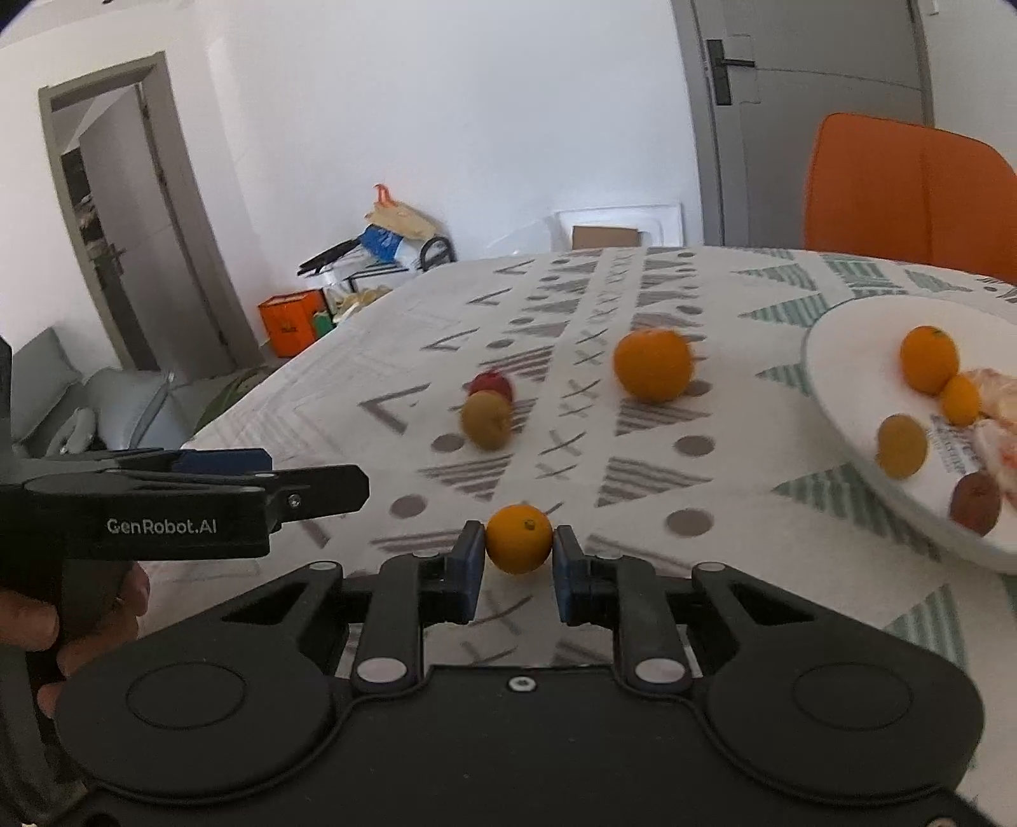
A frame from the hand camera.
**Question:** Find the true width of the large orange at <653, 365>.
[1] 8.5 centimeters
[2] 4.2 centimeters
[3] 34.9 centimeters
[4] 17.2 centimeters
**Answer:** [2]

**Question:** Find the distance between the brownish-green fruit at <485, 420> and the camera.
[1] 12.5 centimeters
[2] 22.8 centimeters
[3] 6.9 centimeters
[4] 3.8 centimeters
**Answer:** [2]

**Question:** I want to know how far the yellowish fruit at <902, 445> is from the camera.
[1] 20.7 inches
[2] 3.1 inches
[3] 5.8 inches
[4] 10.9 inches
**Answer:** [3]

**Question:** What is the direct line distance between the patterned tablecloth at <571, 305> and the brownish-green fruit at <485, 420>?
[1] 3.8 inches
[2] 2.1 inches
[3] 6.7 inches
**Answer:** [3]

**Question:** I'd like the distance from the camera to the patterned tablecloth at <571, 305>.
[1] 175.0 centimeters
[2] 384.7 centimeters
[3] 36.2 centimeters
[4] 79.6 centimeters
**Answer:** [3]

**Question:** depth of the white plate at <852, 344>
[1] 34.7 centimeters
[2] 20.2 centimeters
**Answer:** [2]

